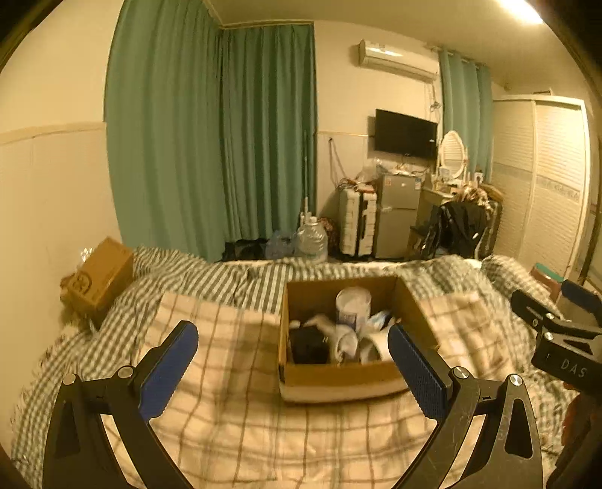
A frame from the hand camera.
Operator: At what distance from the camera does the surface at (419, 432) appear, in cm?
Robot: ~21.4 cm
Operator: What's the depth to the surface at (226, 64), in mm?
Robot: ~1600 mm
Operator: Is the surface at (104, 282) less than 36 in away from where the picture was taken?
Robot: yes
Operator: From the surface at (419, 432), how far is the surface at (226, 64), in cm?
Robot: ~266.3 cm
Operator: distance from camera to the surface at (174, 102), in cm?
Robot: ~102.2 cm
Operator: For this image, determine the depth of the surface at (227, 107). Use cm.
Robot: ~182.8 cm
